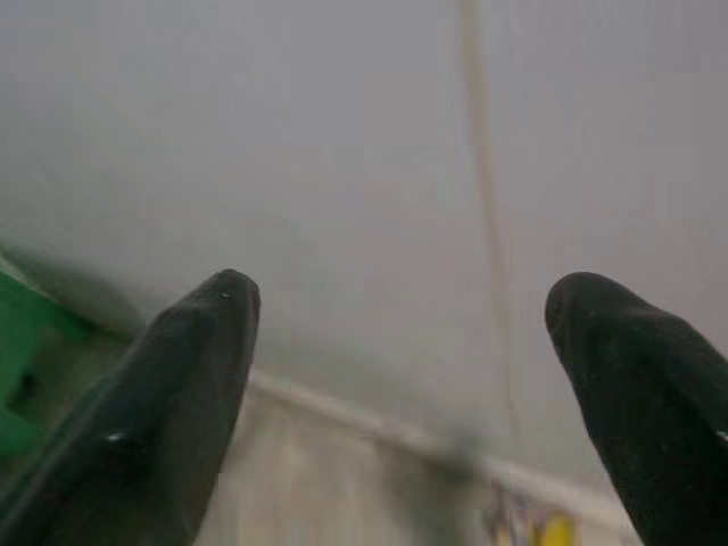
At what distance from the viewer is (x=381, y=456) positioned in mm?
837

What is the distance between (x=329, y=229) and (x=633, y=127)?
0.217 meters

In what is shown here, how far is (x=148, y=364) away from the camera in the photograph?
0.064 metres

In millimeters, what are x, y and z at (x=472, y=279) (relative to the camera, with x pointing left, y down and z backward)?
(-75, 9, -319)

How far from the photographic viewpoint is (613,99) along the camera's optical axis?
0.179 metres

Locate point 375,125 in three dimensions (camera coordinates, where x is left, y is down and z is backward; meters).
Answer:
(-0.007, -0.074, -0.244)

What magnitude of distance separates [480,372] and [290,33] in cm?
32.8

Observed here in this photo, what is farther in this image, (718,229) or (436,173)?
(436,173)

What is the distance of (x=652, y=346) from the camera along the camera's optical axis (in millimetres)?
69

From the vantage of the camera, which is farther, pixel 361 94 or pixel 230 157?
pixel 230 157

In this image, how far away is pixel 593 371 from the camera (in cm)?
8.3

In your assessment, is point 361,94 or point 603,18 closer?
point 603,18

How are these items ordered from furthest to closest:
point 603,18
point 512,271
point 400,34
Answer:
point 512,271 > point 400,34 > point 603,18

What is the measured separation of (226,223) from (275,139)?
15.6cm

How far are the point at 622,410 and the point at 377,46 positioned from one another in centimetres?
18.2

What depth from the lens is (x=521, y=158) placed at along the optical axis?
0.220 meters

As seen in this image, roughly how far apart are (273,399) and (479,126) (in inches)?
31.58

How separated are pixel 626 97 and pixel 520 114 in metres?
0.041

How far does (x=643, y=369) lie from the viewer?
2.70 inches

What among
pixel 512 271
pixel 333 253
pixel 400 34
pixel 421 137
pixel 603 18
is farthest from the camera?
pixel 333 253

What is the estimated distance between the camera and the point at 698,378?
6.2 cm

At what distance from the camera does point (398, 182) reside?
27.3 cm

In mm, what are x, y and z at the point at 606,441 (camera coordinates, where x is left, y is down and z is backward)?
(-42, 30, -80)
